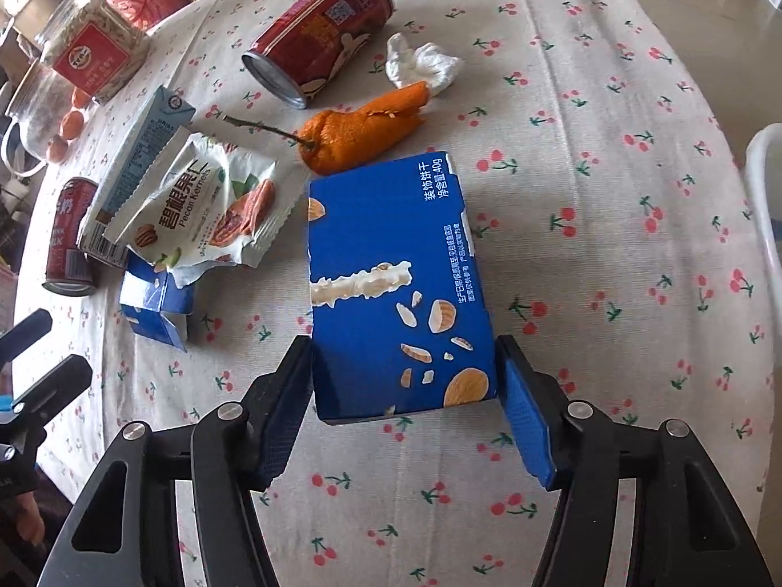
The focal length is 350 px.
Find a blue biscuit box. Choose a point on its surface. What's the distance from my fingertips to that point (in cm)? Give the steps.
Where the fingertips would meet: at (408, 349), depth: about 12.9 cm
Blue biscuit box: at (398, 285), depth: about 11.1 cm
Ahead = object depth - fingertip depth = 11.1 - 12.9 = -1.8 cm
Right of the fingertips: about -0.3 cm
Down from the fingertips: about -2.6 cm
Straight-line distance = sqrt(ahead^2 + right^2 + down^2) = sqrt((-1.8)^2 + (-0.3)^2 + (-2.6)^2) = 3.2 cm
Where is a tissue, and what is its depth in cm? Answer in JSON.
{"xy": [424, 65], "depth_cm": 16.3}
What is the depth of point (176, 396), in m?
0.158
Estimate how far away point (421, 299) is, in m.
0.109
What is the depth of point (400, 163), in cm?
12.6
